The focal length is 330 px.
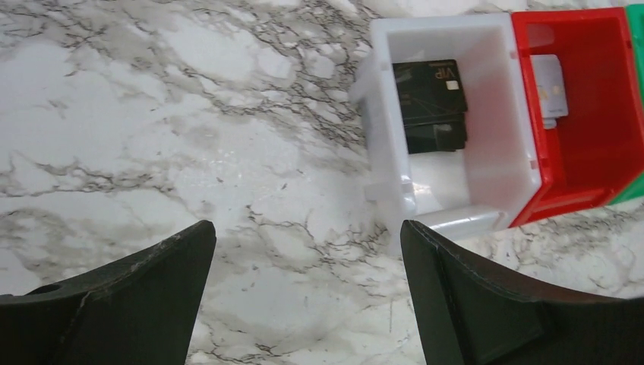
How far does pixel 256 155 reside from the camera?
290mm

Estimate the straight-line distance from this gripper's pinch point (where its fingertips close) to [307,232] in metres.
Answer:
0.15

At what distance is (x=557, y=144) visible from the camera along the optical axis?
35.6 centimetres

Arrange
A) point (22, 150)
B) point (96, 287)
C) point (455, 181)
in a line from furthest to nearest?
point (455, 181)
point (22, 150)
point (96, 287)

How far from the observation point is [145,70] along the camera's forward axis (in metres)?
0.27

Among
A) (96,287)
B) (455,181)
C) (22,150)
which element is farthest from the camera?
(455,181)

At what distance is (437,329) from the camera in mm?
105

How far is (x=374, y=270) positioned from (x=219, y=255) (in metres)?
0.14

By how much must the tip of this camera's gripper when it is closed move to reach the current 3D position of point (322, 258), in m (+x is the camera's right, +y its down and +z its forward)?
(0.005, 0.046, 0.148)

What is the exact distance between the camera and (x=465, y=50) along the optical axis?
0.977 ft

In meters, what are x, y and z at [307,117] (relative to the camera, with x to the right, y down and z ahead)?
(-0.017, -0.063, 0.301)

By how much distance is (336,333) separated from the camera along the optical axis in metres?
0.30

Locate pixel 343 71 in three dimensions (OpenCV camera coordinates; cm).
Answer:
(1.7, -10.9, 31.1)

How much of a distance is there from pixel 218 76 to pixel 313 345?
0.826ft

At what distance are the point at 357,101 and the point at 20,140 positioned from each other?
0.901 feet

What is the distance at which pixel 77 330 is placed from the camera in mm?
64

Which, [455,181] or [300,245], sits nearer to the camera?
[300,245]

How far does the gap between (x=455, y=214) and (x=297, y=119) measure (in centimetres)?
16.5

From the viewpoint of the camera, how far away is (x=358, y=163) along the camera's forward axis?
0.31 meters

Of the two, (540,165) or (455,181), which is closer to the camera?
(540,165)

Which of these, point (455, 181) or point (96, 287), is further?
point (455, 181)

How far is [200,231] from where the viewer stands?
0.13 metres

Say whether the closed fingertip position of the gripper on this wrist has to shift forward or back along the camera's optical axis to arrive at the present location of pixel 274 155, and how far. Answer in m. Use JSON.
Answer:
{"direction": "forward", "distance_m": 0.144}

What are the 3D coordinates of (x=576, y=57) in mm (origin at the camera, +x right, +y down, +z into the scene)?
(252, -129, 326)

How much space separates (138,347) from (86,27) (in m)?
0.29

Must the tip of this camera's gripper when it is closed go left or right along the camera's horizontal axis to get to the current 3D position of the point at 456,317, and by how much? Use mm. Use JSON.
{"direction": "right", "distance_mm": 44}

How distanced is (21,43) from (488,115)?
387 mm
